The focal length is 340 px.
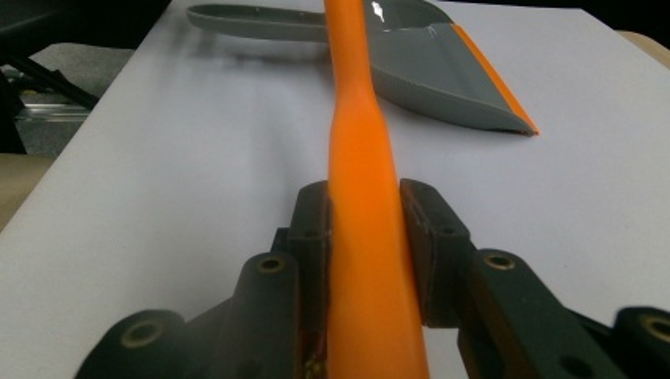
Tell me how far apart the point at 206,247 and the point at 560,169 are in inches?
8.59

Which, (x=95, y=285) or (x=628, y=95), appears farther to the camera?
(x=628, y=95)

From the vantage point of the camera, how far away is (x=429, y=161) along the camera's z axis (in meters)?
0.215

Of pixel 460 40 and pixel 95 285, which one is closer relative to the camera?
pixel 95 285

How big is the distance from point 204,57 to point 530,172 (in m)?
0.257

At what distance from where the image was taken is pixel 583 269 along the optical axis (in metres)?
0.170

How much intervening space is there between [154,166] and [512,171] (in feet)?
0.706

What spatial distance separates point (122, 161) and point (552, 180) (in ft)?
0.842

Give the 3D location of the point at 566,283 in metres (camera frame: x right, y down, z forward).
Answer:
(0.111, 0.046, 0.163)

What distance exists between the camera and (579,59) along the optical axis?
33.9 centimetres

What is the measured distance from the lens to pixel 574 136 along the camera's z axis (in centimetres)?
24.8

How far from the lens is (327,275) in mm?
78

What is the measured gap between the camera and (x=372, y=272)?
3.04 inches

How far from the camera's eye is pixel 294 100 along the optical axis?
0.248 meters

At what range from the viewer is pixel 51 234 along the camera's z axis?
0.518ft

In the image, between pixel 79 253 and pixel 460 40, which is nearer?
pixel 79 253

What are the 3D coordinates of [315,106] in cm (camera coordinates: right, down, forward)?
(-1.4, -5.8, 24.5)

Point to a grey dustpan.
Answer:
(427,63)

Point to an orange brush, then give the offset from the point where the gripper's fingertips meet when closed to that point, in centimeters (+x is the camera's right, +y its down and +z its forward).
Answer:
(359, 149), offset (-0.2, -1.8, -1.5)
